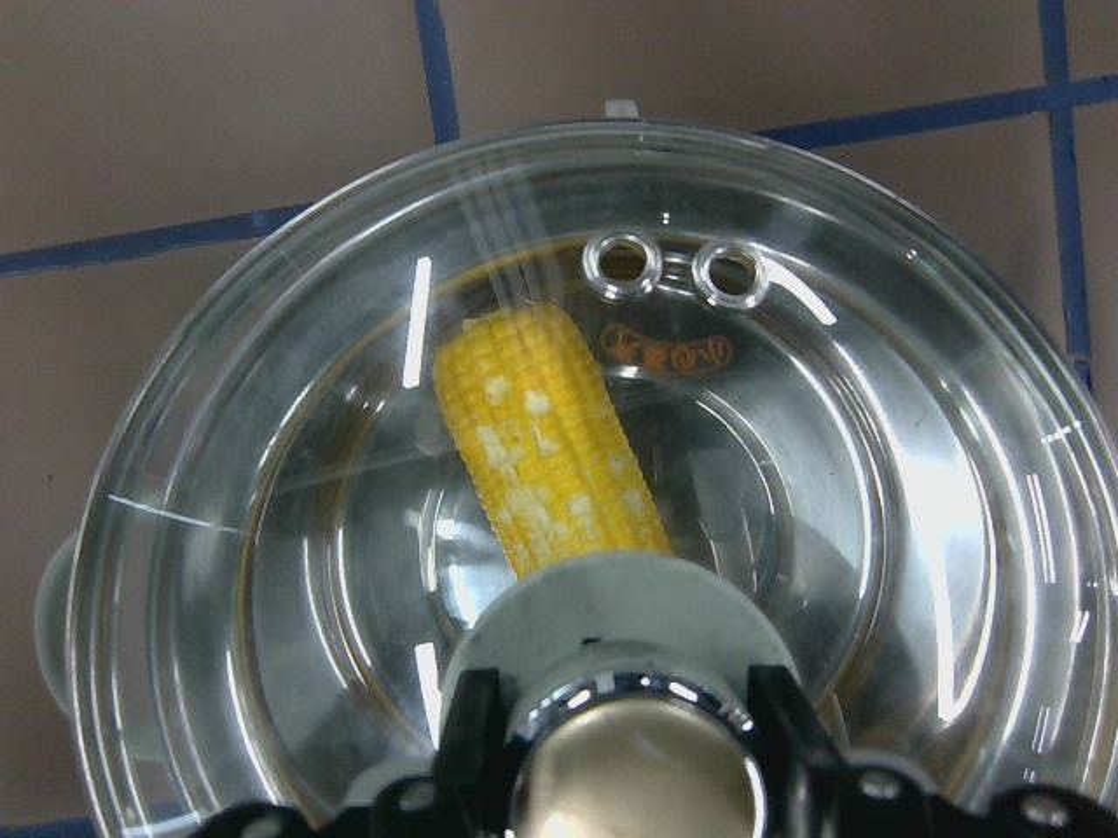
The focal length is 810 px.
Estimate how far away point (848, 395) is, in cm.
24.2
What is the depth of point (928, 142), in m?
0.32
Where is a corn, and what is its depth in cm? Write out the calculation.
Location: (537, 435)
Opposite edges: (473, 477), (616, 418)
Apparent size = sqrt((616 - 473)^2 + (477 - 418)^2) = 155 px
True size: about 4.7 cm
Distance from the camera = focal length * true size / apparent size = 810 * 4.7 / 155 = 24.6 cm
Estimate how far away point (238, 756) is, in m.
0.20
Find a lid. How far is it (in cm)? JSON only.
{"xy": [863, 440], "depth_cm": 24.9}
